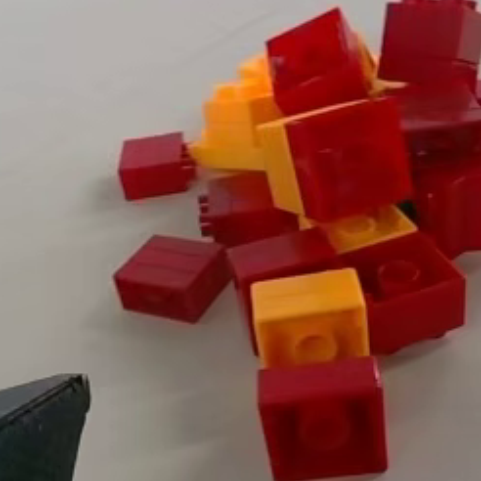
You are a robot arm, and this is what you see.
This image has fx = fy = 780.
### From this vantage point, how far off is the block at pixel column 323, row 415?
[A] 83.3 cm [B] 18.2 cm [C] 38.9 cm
B

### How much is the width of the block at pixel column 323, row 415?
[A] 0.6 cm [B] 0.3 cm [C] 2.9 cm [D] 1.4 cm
C

